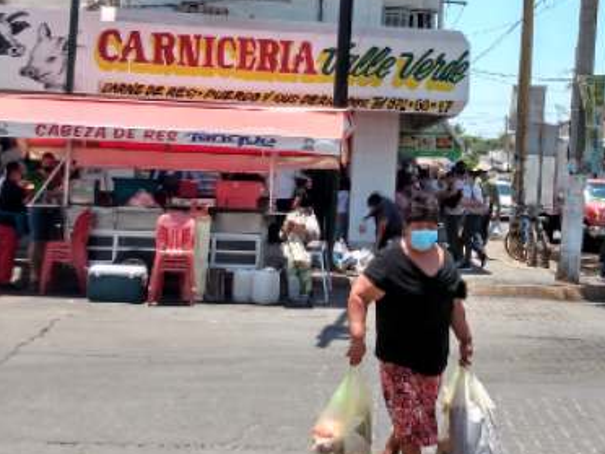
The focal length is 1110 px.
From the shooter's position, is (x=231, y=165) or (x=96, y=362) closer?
(x=96, y=362)

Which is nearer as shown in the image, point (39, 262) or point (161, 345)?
point (161, 345)

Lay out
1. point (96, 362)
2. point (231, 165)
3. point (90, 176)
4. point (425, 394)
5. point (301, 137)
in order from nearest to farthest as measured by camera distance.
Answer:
point (425, 394) → point (96, 362) → point (301, 137) → point (231, 165) → point (90, 176)

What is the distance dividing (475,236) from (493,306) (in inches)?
177

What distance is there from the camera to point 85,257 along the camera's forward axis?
14972 mm

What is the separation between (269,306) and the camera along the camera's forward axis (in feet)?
48.0

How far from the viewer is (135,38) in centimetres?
1989

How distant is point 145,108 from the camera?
53.8ft

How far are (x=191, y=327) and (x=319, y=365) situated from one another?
2569 mm

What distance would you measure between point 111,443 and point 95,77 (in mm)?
13474

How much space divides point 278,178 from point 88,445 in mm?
15868

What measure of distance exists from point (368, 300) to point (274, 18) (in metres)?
15.9

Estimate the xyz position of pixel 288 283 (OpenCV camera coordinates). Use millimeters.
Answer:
(-171, 731, 14639)

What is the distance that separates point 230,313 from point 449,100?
312 inches

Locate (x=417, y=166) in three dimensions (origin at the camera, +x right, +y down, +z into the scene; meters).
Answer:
(3.17, -1.66, 30.67)

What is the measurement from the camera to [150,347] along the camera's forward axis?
11.0 meters

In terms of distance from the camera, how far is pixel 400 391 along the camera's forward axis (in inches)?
246

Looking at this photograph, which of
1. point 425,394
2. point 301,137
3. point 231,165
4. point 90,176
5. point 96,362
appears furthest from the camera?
point 90,176

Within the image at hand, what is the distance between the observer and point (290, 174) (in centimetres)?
2308

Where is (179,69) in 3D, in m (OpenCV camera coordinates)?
(-2.18, -2.81, 19.95)

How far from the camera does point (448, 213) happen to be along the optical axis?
18.1 m

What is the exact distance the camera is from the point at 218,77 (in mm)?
20055

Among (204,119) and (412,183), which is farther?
(412,183)
